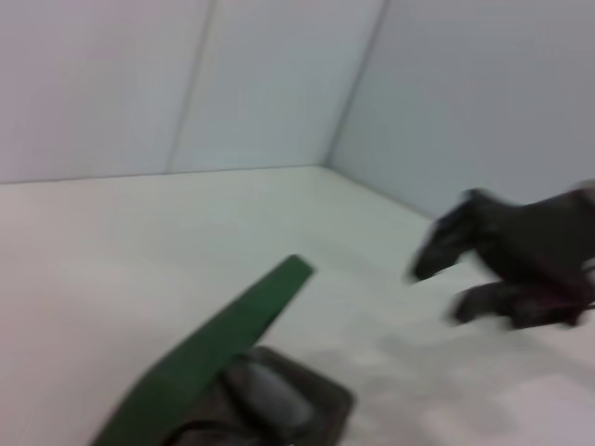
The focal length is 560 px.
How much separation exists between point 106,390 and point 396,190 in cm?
67.0

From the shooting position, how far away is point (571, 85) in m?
0.747

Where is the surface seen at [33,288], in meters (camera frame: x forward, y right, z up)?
(0.336, -0.151, -0.037)

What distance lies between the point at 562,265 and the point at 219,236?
287mm

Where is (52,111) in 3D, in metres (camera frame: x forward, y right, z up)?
(0.441, -0.184, 0.088)

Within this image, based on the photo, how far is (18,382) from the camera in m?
0.264

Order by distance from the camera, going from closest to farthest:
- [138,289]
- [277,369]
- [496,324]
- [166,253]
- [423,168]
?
1. [277,369]
2. [138,289]
3. [166,253]
4. [496,324]
5. [423,168]

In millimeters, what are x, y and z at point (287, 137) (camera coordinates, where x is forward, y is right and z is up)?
(781, -5, 121)

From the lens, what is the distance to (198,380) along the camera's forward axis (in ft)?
0.586

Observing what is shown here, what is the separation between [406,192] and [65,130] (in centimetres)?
55.1

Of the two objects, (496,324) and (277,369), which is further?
(496,324)

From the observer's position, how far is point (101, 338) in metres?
0.316

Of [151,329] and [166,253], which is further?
[166,253]

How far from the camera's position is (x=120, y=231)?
443mm

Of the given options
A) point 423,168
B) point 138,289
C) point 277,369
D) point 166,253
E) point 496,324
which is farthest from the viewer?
point 423,168

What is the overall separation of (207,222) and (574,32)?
1.801 feet

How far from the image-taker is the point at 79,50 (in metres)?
0.434

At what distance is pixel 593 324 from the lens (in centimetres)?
66.5

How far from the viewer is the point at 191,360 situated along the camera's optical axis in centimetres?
18.3

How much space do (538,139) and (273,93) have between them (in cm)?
36.9

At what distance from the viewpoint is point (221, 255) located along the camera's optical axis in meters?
0.472

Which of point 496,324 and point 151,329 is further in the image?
point 496,324

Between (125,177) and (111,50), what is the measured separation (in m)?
0.131
